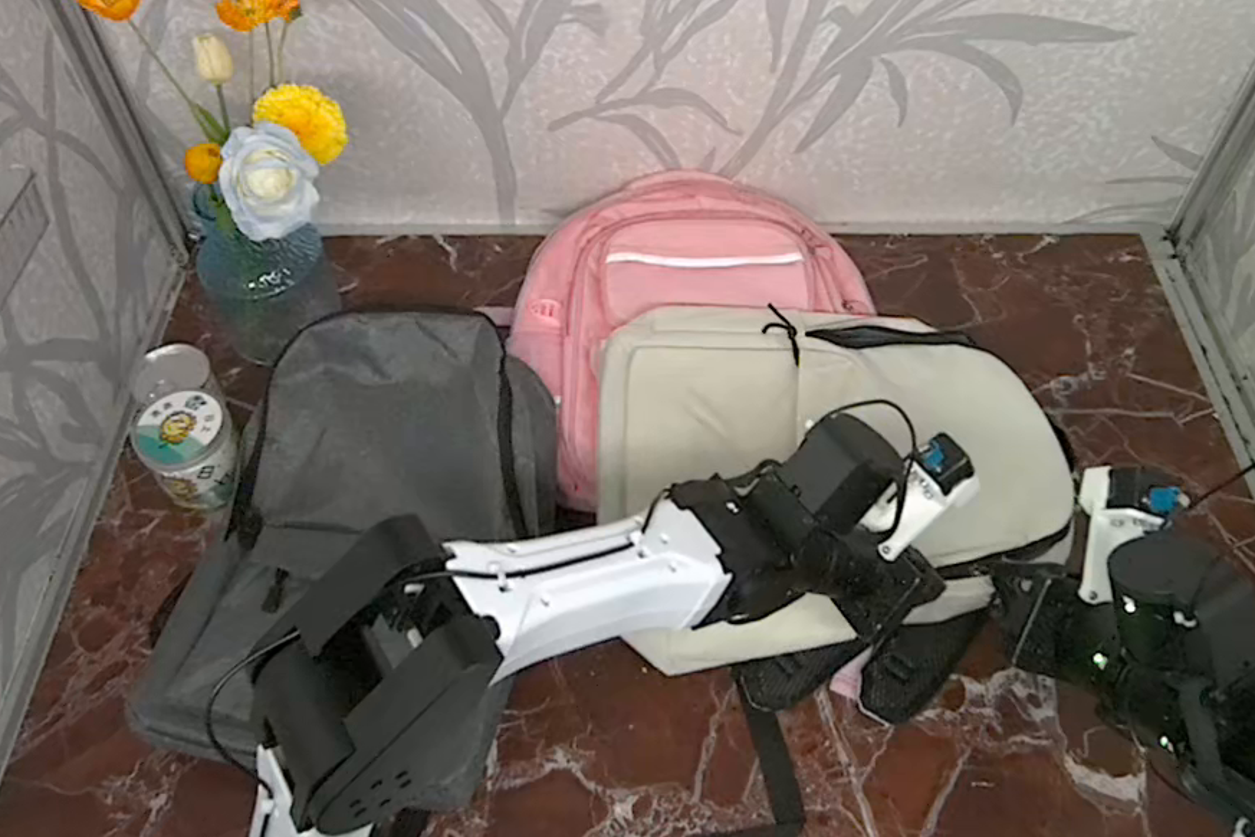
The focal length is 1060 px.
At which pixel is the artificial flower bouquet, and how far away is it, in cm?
(263, 153), 82.0 cm
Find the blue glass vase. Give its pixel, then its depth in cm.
(236, 265), 103.5 cm
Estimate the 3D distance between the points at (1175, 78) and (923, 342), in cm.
40.9
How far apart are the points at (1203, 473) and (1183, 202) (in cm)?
36.0
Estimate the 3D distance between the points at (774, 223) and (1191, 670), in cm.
71.1
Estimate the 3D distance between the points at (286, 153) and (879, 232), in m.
0.697
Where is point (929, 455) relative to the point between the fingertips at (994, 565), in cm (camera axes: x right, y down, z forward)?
-5.6, -8.4, -3.3
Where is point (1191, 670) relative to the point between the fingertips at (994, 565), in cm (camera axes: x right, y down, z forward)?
3.1, 0.7, -21.4
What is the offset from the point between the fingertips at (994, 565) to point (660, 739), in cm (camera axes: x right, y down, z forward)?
-24.0, 16.6, 10.1
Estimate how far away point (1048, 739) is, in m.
0.866
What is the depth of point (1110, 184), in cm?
123.4
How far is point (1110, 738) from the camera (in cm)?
86.6
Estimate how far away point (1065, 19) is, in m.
1.069
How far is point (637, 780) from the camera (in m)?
0.849
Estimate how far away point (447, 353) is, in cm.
99.0
